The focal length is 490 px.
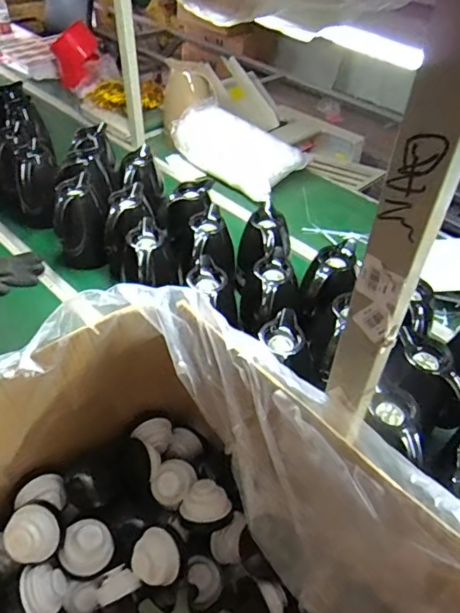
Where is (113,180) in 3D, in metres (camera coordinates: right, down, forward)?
(-0.324, -0.352, 1.355)

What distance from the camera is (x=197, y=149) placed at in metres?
1.524

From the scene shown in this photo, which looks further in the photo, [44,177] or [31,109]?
[31,109]

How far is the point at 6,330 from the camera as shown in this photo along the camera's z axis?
106.7 centimetres

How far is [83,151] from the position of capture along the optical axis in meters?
1.270

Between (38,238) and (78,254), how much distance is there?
0.188 metres

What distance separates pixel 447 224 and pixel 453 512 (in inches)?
66.32

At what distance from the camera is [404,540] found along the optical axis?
453 millimetres

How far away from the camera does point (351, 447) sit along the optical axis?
1.602ft

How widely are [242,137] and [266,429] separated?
3.639ft

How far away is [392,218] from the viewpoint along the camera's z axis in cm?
35.4

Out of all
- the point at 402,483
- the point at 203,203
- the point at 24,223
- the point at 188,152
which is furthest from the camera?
the point at 188,152

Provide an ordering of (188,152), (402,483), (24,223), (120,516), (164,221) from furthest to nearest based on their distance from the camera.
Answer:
(188,152) > (24,223) > (164,221) > (120,516) > (402,483)

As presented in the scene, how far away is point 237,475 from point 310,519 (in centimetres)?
10.5

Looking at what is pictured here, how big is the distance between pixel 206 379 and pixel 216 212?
1.917 feet

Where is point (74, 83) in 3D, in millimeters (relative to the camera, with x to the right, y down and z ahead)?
(-647, -928, 2021)

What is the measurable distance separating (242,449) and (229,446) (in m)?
0.024

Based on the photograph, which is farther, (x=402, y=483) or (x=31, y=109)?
(x=31, y=109)

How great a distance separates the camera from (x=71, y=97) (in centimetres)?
203.2

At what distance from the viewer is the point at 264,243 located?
1.043 meters

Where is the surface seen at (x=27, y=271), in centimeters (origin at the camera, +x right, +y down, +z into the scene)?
(-50.1, -8.8, 120.0)

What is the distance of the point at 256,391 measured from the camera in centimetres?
53.8

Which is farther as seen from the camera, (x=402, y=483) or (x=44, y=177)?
(x=44, y=177)
